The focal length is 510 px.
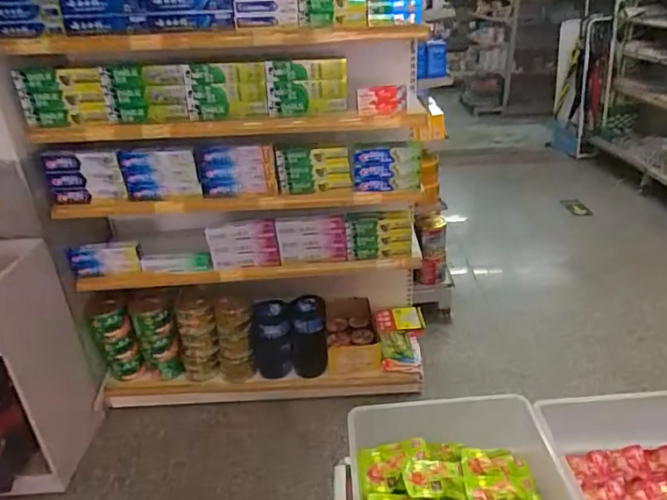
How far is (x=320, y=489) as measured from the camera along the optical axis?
1.64 meters

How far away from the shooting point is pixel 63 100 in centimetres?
146.1

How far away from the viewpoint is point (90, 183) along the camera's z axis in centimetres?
159.1

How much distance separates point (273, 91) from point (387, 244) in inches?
23.92

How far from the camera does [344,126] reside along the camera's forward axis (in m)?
1.51

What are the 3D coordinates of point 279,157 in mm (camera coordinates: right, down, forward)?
(-163, -285, 1565)

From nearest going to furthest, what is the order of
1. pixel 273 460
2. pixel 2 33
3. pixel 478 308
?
1. pixel 2 33
2. pixel 273 460
3. pixel 478 308

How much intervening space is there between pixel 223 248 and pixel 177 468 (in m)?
0.76

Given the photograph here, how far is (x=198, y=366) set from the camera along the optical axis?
6.310 ft

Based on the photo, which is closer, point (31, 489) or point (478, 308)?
point (31, 489)

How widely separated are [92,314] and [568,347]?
6.087 ft

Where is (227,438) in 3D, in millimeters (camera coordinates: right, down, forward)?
(-374, 669, 1860)

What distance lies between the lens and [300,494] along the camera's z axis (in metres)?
1.63

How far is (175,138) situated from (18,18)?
47.4 cm

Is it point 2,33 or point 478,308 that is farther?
point 478,308

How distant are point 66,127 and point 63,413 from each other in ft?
3.59

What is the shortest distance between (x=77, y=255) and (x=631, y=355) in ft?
6.99

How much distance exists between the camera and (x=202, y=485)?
1.70 m

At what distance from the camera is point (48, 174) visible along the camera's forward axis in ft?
5.20

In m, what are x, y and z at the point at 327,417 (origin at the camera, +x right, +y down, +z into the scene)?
(-0.019, 0.641, 1.978)

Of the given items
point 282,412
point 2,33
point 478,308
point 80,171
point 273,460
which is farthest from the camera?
point 478,308

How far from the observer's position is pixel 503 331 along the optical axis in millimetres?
2207

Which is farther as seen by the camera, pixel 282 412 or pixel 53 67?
pixel 282 412
